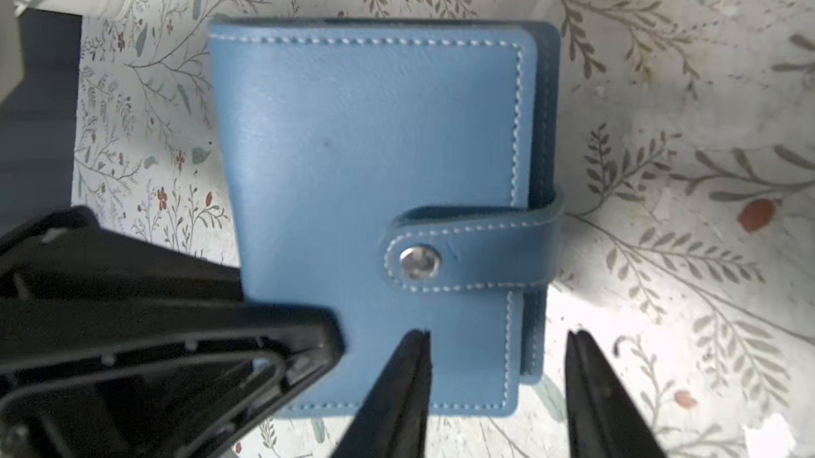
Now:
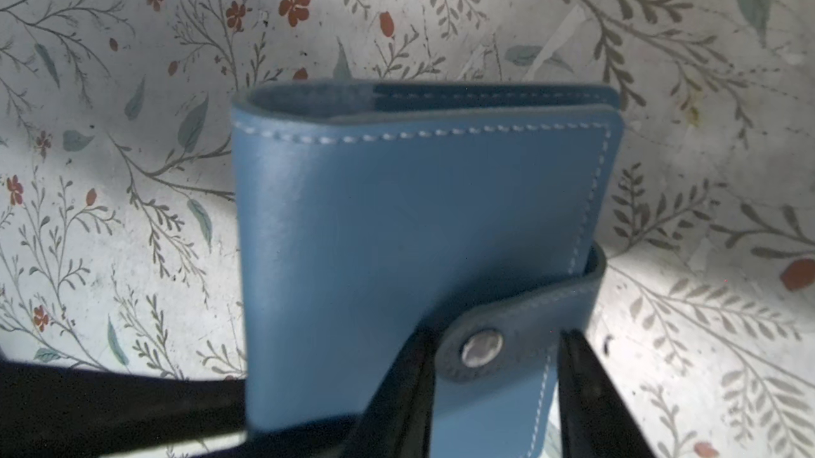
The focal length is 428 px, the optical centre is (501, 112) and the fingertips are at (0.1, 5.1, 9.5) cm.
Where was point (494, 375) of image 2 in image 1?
[439, 296]
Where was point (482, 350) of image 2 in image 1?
[421, 265]
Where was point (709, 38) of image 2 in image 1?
[654, 3]
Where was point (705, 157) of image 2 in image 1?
[660, 111]
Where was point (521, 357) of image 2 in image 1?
[466, 284]
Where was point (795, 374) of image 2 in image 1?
[762, 317]
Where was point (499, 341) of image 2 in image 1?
[436, 260]
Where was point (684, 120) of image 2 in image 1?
[639, 80]
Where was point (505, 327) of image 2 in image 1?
[441, 247]
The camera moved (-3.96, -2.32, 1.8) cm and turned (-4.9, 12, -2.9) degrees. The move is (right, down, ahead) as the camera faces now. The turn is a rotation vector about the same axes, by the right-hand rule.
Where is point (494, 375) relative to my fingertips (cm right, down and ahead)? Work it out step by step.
In image 1: (439, 296)
Lens distortion: small
Corrected for the turn = (439, 296) rotated by (4.9, -12, 2.9) degrees = (338, 257)
Parallax in x = 338 - 494 = -156 px
Pixels from centre = 338 - 501 = -163 px
Depth = (focal length * move right - pixels from centre * move ahead) / parallax = (428 * (-3.96) - (-163) * 1.8) / (-156) = (-1694.88 - (-293.4)) / (-156) = -1401.48 / (-156) = 9.0 cm
Right of the camera: about -0.2 cm
Down from the camera: about 5.2 cm
Offset = (right, down, depth) - fingertips = (-0.2, 5.2, 9.0) - (0.1, 5.1, 9.5) = (-0.3, 0.1, -0.5) cm
Between the fingers? yes
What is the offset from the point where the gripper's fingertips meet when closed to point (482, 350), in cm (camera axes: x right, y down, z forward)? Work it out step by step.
In image 1: (421, 265)
Lens distortion: small
Corrected for the turn = (421, 265) rotated by (4.9, -12, 2.9) degrees = (319, 227)
Parallax in x = 319 - 482 = -163 px
Pixels from centre = 319 - 501 = -182 px
Depth = (focal length * move right - pixels from centre * move ahead) / parallax = (428 * (-3.96) - (-182) * 1.8) / (-163) = (-1694.88 - (-327.6)) / (-163) = -1367.28 / (-163) = 8.4 cm
Right of the camera: about -0.4 cm
Down from the camera: about 4.3 cm
Offset = (right, down, depth) - fingertips = (-0.4, 4.3, 8.4) - (0.1, 5.1, 9.5) = (-0.5, -0.8, -1.1) cm
Between the fingers? maybe
